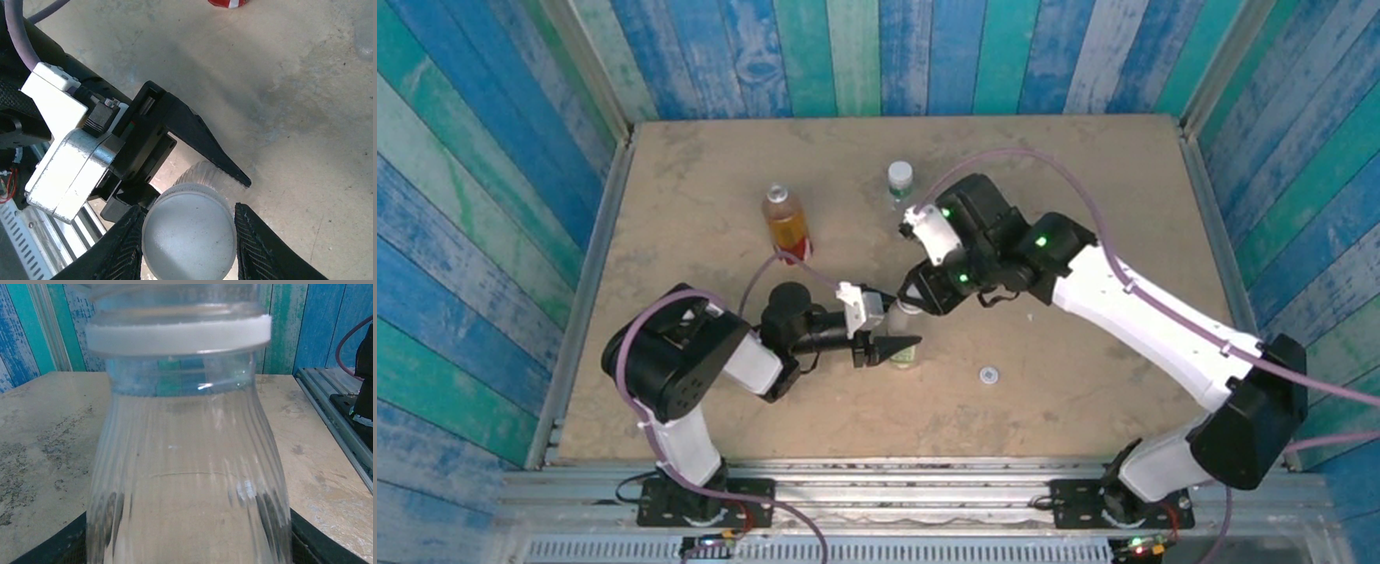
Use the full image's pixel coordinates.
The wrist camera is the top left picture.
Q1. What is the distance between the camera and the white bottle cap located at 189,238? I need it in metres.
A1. Approx. 0.091 metres

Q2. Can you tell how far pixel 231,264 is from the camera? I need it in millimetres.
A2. Approx. 92 millimetres

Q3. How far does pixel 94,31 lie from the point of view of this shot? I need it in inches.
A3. Approx. 15.5 inches

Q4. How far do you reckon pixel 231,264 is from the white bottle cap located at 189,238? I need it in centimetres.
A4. Approx. 2.0 centimetres

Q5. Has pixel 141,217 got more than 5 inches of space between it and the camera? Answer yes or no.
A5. No

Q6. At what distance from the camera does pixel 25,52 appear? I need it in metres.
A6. Approx. 0.105 metres

